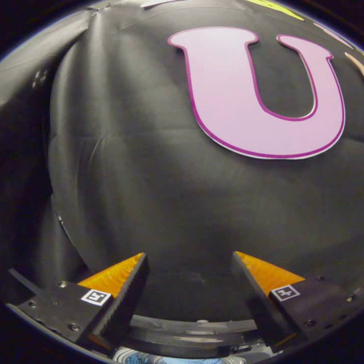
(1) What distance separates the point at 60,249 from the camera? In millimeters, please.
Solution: 258
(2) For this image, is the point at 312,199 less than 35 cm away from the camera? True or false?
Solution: true
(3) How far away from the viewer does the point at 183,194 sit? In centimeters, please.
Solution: 21.3
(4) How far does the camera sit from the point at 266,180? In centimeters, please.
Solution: 18.8
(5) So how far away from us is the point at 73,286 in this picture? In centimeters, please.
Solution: 6.5
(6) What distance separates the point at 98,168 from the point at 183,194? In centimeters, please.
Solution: 13.4
